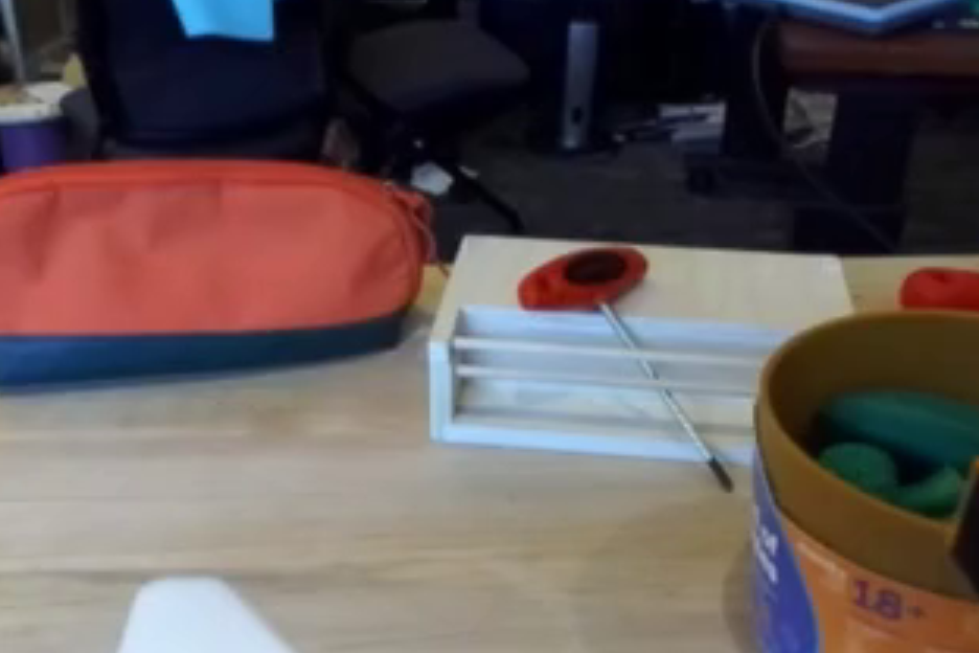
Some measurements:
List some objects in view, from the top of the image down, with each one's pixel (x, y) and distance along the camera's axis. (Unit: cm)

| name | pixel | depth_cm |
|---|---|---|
| black office chair | [422, 86] | 241.6 |
| red screwdriver | [575, 280] | 51.3 |
| white wooden box | [506, 375] | 52.1 |
| green toy | [870, 469] | 35.6 |
| green toy | [939, 494] | 35.7 |

